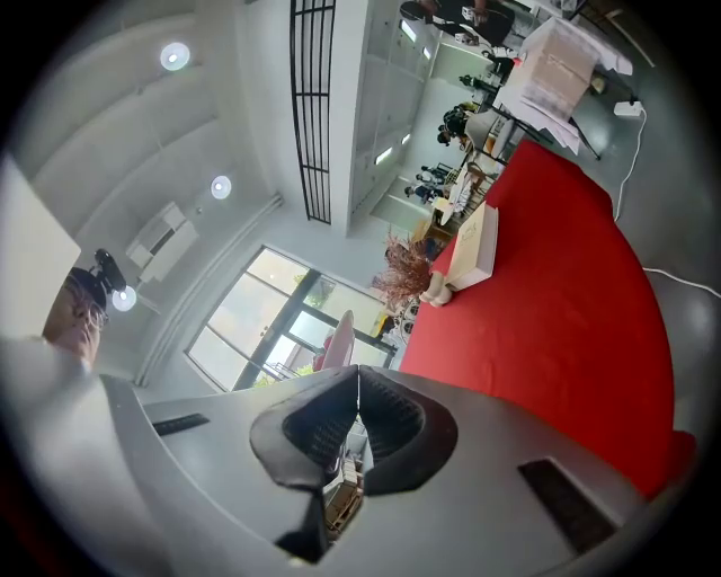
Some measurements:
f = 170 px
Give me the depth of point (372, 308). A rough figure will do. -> About 3.9 m.
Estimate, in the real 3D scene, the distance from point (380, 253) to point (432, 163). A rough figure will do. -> About 3.6 m.
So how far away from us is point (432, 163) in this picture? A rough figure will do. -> About 4.6 m.
